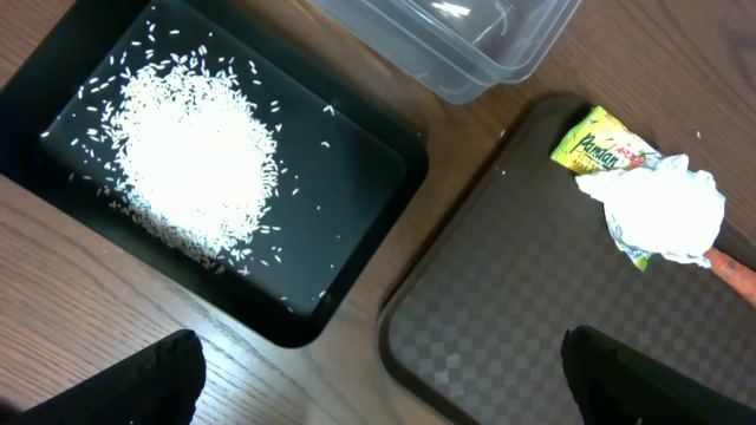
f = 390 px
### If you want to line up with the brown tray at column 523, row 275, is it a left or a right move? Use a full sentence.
Compared with the jaws, the brown tray at column 523, row 275 is off to the right.

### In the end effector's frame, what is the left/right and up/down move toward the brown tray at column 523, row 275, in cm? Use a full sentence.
The sideways and vertical offset from the gripper's axis to the brown tray at column 523, row 275 is 12.7 centimeters right and 12.7 centimeters down.

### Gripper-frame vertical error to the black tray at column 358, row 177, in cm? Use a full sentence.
For the arm to point straight at the black tray at column 358, row 177, its up/down shift in the gripper's frame is 4.4 centimeters down.

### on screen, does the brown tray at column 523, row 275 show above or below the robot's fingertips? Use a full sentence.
In the image, the brown tray at column 523, row 275 is above the robot's fingertips.

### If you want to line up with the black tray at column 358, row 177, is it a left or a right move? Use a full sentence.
Compared with the jaws, the black tray at column 358, row 177 is off to the left.

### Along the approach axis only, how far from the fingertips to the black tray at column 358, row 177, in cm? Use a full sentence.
The axial distance from the jaws to the black tray at column 358, row 177 is 23.4 centimeters.

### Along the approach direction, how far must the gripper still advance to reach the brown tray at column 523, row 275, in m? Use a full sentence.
The approach depth from the fingertips to the brown tray at column 523, row 275 is about 0.211 meters.

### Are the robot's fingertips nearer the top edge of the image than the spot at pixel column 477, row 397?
Yes.

